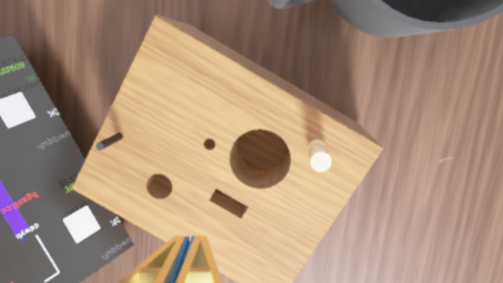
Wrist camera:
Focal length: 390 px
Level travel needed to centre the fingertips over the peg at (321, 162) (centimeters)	5
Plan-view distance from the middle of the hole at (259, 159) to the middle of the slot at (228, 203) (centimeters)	3
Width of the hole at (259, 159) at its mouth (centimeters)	3
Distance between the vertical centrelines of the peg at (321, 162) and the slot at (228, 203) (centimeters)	6
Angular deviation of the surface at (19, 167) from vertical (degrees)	43
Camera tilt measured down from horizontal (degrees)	76
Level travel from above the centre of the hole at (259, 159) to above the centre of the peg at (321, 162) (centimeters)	3
